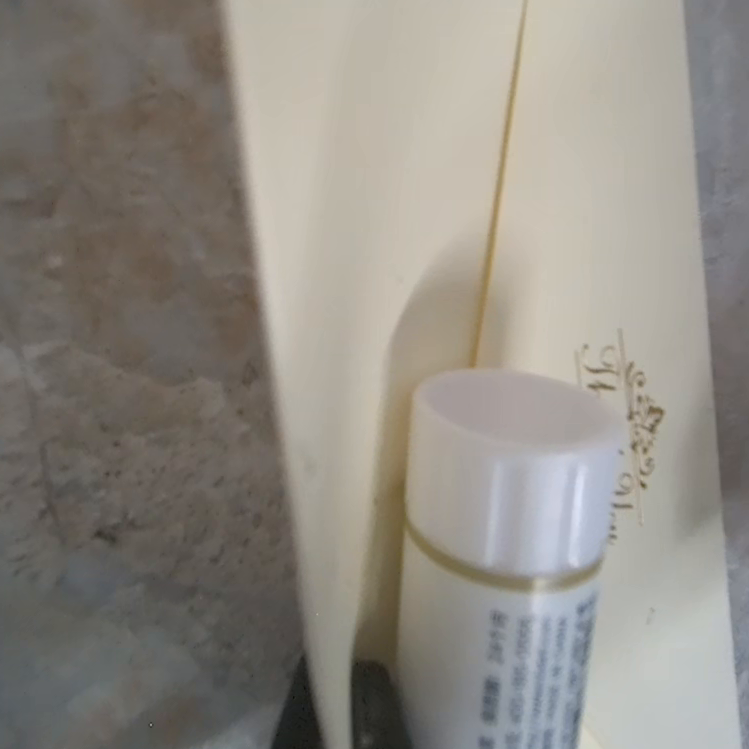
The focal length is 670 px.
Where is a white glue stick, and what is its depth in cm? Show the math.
Location: (512, 437)
Endpoints: (400, 605), (593, 624)
Size in the image = sqrt((593 - 400)^2 + (624 - 605)^2) = 194 px
Real size: about 2.3 cm
Depth = focal length * real size / size in the image = 670 * 2.3 / 194 = 7.9 cm
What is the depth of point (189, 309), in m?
0.082
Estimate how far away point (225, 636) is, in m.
0.092
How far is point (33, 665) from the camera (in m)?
0.083
